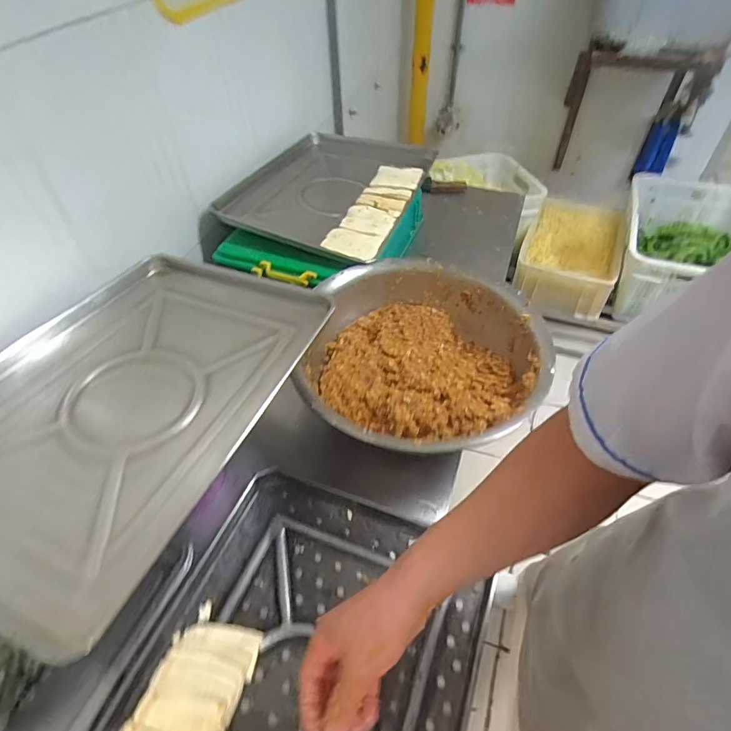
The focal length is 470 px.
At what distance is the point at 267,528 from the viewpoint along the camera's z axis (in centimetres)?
75.8

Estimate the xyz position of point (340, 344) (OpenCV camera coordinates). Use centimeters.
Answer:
(-5.2, -4.3, 95.3)

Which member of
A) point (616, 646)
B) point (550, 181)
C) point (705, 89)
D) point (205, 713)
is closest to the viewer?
point (616, 646)

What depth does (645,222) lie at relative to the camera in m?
2.03

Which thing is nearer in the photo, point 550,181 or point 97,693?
point 97,693

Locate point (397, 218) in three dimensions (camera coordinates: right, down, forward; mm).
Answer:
(75, -349, 1108)

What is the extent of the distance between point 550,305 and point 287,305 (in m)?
1.44

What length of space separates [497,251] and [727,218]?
1575 mm

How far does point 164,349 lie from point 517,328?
0.63 m

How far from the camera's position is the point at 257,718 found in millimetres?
592

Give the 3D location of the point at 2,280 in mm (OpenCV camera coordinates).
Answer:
(-577, -135, 741)

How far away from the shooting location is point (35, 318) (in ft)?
2.60

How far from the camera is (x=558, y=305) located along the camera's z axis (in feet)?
6.28

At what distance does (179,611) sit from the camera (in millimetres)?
674

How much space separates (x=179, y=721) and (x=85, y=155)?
1.00 m

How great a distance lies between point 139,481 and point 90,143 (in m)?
0.72

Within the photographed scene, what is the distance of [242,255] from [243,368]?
0.41 metres

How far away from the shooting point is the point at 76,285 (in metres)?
0.80

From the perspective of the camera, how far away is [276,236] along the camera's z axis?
3.341 feet

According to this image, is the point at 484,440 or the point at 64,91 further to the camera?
the point at 64,91

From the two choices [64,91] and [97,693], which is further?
[64,91]

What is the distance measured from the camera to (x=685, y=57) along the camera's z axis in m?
1.51

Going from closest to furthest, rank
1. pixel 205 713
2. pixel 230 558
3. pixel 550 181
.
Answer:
pixel 205 713 < pixel 230 558 < pixel 550 181
